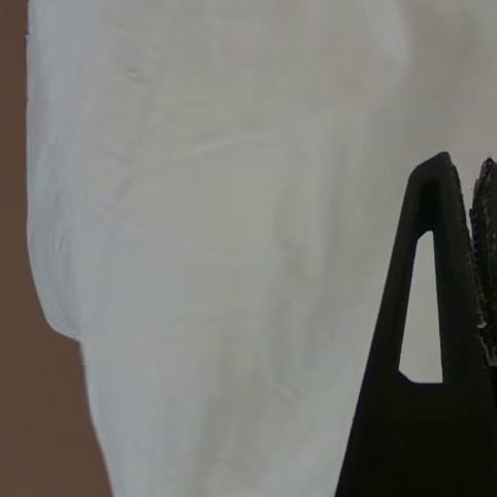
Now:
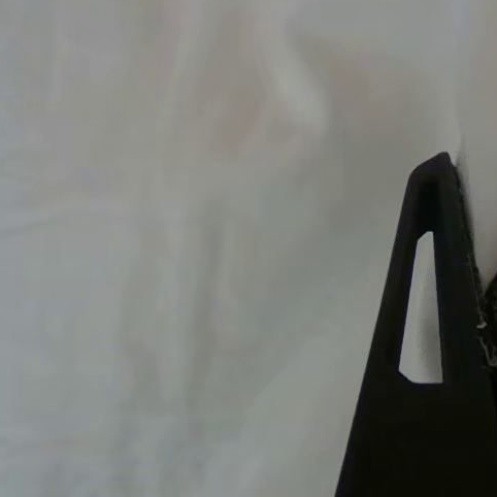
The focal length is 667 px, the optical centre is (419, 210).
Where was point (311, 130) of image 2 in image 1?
[421, 69]
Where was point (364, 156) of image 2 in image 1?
[461, 85]
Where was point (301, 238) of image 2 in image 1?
[415, 149]
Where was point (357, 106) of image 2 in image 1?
[454, 49]
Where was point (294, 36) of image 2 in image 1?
[401, 2]
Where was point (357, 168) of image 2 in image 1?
[455, 94]
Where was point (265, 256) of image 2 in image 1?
[387, 165]
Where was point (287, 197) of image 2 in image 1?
[403, 120]
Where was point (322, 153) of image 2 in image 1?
[429, 85]
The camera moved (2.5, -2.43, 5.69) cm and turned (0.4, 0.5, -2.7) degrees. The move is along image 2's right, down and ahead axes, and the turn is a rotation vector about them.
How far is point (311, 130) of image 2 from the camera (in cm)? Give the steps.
In image 1: (421, 69)
Lens distortion: small
Without the rotation = (421, 69) rotated by (-0.4, -0.5, 2.7) degrees = (422, 74)
Shift in x = 422 - 311 = 111 px
Pixels from centre = 422 - 419 = 3 px
Depth = (focal length · move right - pixels from centre · move ahead) / shift = (667 · 2.5 - 3 · 5.69) / 111 = (1667.5 - 17.07) / 111 = 1650.43 / 111 = 14.9 cm
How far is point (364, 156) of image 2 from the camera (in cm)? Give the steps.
In image 1: (461, 85)
Lens distortion: small
Without the rotation = (461, 85) rotated by (-0.4, -0.5, 2.7) degrees = (461, 92)
Shift in x = 461 - 364 = 97 px
Pixels from centre = 461 - 419 = 42 px
Depth = (focal length · move right - pixels from centre · move ahead) / shift = (667 · 2.5 - 42 · 5.69) / 97 = (1667.5 - 238.98) / 97 = 1428.52 / 97 = 14.7 cm
